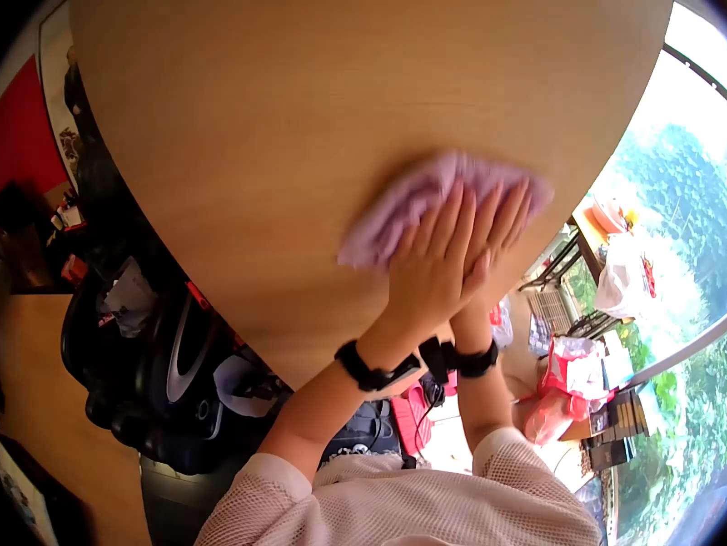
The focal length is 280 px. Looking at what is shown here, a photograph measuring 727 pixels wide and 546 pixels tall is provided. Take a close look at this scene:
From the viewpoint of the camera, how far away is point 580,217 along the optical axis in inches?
46.65

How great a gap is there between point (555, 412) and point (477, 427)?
1.264 metres

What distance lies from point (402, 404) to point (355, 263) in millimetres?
1224

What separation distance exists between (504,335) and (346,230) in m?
1.452

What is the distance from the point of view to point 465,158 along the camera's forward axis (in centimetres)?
18.5

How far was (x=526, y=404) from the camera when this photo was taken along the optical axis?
134.4cm

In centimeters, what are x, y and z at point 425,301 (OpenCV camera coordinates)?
(6.1, 2.8, 27.1)

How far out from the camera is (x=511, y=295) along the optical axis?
1816 mm

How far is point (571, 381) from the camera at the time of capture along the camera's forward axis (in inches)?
40.61

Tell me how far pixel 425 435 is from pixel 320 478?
1051mm

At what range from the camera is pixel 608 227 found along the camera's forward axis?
3.648 ft

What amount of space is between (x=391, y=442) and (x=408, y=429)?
0.109 m

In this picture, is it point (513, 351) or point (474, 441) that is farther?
point (513, 351)

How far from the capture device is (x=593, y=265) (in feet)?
3.543

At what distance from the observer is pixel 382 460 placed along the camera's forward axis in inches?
16.29

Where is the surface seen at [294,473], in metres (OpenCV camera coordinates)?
(-0.074, 0.209, 0.230)

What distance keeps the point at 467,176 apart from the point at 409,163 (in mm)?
48

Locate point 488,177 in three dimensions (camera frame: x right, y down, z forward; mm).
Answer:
(98, -76, 196)

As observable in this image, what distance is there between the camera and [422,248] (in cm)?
25.3
